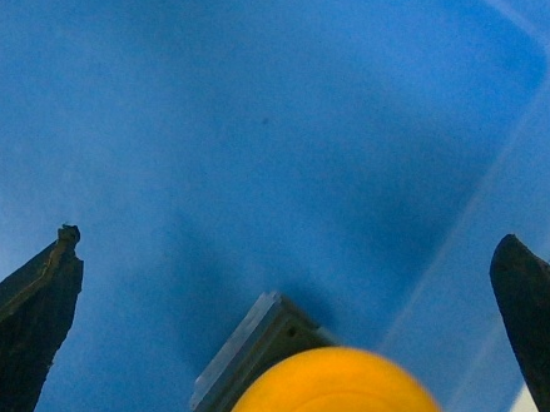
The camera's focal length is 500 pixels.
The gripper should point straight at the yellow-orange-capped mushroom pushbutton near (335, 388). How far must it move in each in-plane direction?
0.6 centimeters right, 0.1 centimeters down.
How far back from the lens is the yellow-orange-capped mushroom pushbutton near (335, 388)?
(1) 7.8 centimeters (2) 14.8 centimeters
(1) 7.8 centimeters
